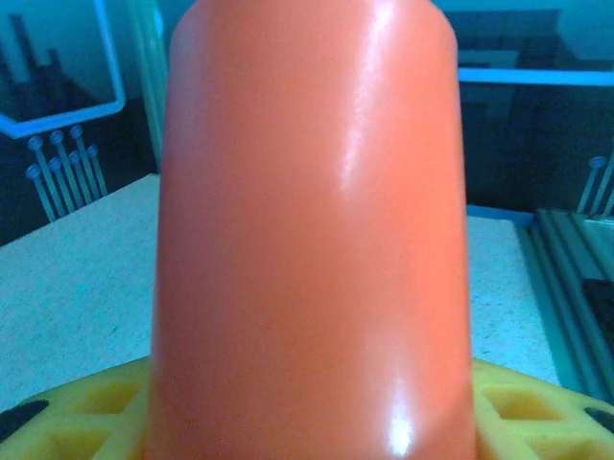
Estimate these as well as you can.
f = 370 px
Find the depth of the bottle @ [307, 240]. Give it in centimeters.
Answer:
Around 5.1 cm
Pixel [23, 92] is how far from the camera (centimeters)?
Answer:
Around 53.5 cm
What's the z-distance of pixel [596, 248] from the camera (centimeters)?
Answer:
Around 50.8 cm
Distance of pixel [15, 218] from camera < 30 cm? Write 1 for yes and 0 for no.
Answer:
0
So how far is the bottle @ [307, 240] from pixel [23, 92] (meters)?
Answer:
Around 0.665 m
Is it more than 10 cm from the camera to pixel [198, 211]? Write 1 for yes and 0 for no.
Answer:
0
